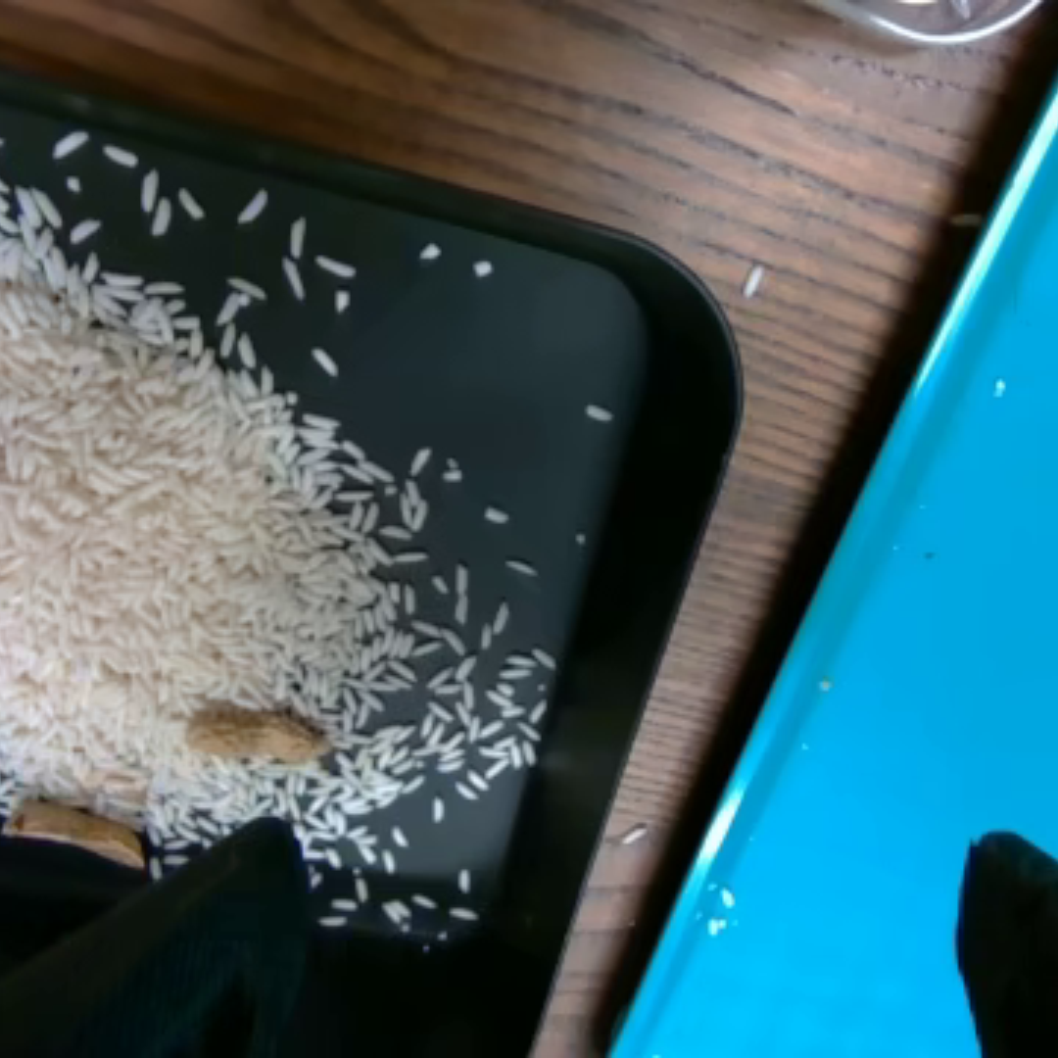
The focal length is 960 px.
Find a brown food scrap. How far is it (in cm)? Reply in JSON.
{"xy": [42, 821], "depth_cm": 20.4}
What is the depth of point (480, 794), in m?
0.22
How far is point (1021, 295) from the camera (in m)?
0.18
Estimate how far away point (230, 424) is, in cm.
17.6
